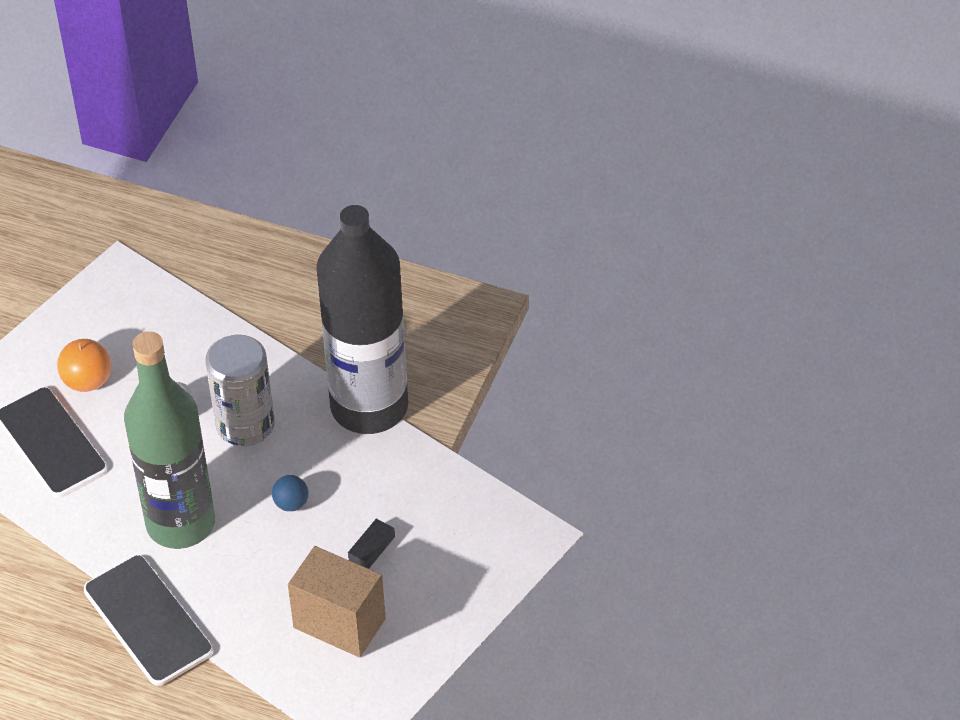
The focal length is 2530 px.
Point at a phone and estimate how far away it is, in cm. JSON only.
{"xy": [52, 442], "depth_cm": 280.0}
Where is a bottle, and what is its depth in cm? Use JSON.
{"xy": [167, 452], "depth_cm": 258.5}
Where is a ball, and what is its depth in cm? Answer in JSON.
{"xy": [290, 493], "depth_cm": 271.6}
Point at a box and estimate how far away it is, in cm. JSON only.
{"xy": [337, 601], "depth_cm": 257.1}
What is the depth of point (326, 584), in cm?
258.4
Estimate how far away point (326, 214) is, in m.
4.047
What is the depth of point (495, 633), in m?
3.539
